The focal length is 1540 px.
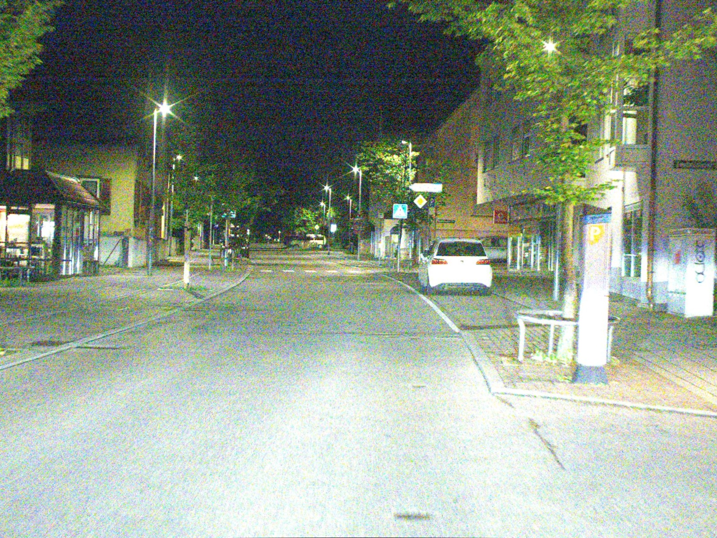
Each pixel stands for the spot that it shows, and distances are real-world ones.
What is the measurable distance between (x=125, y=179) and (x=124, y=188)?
39 centimetres

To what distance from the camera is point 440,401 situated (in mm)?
14862

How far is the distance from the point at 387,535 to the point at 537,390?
7.56 metres

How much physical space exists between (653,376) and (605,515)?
8726 mm

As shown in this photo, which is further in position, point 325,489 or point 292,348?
point 292,348

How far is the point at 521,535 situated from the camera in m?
8.30

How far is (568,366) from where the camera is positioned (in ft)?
59.7

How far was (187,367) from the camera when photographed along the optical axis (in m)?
18.3

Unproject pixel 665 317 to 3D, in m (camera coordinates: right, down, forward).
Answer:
(5.75, 0.90, 28.75)

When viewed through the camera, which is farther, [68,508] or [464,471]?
[464,471]

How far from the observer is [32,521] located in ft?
27.8

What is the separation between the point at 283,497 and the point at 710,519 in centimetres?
256

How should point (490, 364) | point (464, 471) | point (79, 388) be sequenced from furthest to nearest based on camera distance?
point (490, 364)
point (79, 388)
point (464, 471)

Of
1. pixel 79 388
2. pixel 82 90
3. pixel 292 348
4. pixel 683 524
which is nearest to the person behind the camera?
pixel 683 524

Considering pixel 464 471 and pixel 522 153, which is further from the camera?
pixel 522 153

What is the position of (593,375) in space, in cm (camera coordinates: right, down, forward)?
(245, 111, 1604)

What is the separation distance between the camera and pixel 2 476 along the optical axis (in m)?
10.1

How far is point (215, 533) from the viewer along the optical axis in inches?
322

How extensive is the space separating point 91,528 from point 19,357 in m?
11.1

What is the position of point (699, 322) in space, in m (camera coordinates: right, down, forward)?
(5.97, 0.92, 26.90)

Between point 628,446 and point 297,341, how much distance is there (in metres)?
11.6

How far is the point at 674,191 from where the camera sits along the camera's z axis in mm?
30902

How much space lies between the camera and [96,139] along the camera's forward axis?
6281 cm
